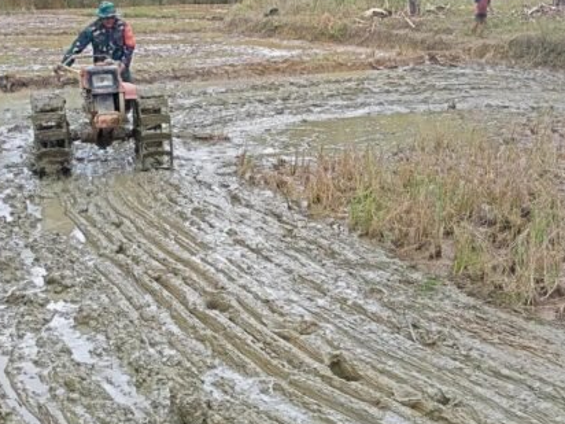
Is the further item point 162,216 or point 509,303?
point 162,216

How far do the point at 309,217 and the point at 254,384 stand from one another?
102 inches

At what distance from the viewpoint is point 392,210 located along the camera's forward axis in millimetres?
5799

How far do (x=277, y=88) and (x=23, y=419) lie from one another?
9.86 meters

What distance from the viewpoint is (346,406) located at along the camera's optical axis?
3590mm

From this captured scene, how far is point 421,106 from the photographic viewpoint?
440 inches

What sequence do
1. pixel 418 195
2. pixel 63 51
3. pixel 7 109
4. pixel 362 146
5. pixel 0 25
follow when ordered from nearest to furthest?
pixel 418 195 < pixel 362 146 < pixel 7 109 < pixel 63 51 < pixel 0 25

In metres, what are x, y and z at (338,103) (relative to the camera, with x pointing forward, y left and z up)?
(11.57, -0.85, 1.65)

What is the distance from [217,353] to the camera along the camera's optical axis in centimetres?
411

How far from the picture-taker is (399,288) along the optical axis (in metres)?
4.85

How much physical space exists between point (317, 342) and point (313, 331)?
13 cm

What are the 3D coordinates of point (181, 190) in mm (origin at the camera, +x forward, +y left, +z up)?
(7019, 923, 204)

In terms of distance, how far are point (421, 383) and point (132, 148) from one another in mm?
5552

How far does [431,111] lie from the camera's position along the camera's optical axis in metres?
10.8

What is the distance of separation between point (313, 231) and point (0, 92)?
27.3 ft

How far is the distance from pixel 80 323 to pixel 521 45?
1297 cm

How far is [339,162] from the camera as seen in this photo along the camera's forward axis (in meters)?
7.18

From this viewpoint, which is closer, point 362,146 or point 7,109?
point 362,146

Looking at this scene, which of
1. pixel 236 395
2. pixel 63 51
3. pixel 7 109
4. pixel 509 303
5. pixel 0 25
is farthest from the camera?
pixel 0 25

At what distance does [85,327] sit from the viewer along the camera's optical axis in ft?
14.6

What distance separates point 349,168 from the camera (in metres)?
6.98

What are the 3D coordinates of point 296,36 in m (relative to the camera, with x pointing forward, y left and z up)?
(19.91, -0.38, 4.62)
